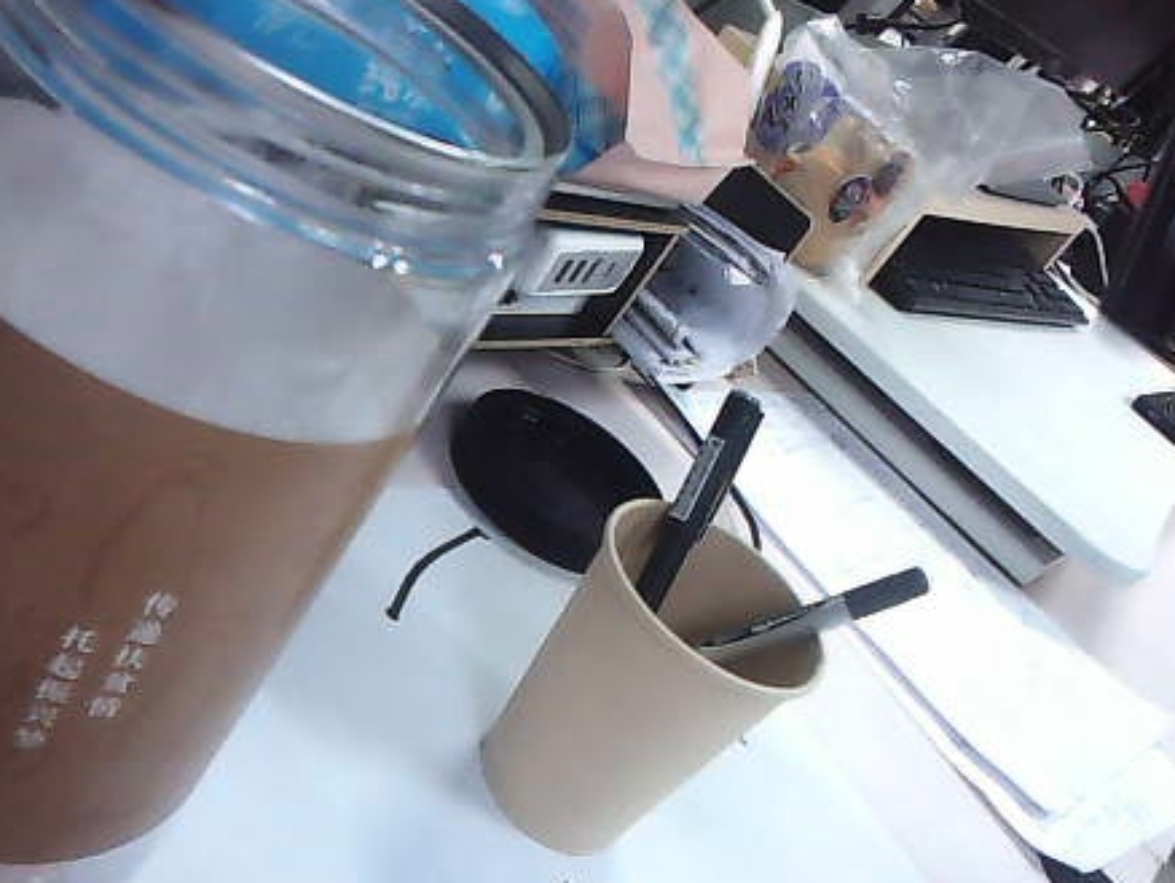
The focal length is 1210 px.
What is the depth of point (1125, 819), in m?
0.578
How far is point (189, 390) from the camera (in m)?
0.185
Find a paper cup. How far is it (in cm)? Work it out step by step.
Position in the image: (615, 717)
Edge pixels: (568, 851), (742, 546)
Span in the image = √((742 − 568)² + (851 − 546)²) = 351 px
True span ≈ 10.7 cm
Depth = focal length × true span ÷ span in the image = 1210 × 10.7 ÷ 351 = 36.9 cm
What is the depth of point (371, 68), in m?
0.229
